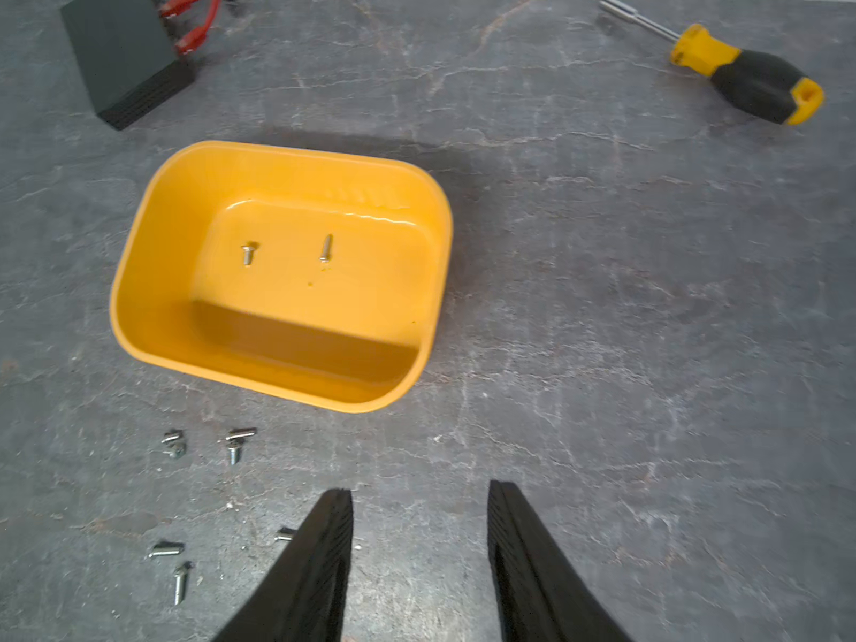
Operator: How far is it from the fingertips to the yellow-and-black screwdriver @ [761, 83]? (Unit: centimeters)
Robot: Around 37.8 centimeters to the yellow-and-black screwdriver @ [761, 83].
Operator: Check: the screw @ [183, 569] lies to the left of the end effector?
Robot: Yes
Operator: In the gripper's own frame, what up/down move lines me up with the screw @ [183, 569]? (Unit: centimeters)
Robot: It's 20.7 centimeters down.
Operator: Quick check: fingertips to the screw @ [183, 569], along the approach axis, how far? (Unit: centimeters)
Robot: 10.3 centimeters forward.
